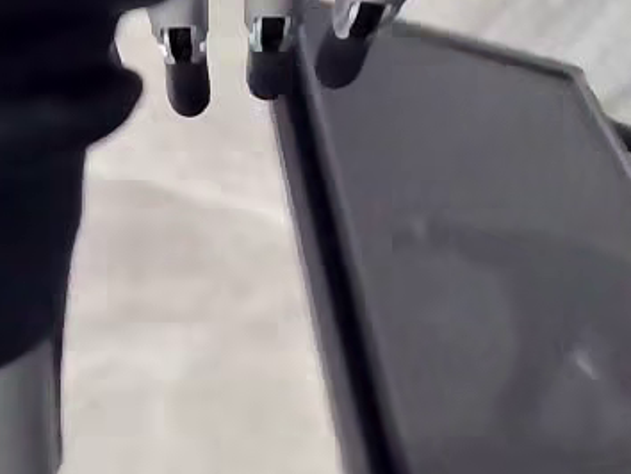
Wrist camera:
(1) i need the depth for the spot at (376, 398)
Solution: about 31.1 cm
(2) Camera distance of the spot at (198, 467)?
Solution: about 55.1 cm
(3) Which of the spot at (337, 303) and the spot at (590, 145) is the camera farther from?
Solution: the spot at (590, 145)
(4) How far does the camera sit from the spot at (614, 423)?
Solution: about 38.8 cm
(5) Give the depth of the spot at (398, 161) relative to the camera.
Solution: about 41.1 cm
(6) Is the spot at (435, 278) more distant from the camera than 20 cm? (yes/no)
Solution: yes
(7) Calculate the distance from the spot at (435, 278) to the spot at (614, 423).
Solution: about 13.8 cm
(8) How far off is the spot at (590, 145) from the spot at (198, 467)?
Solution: about 48.0 cm
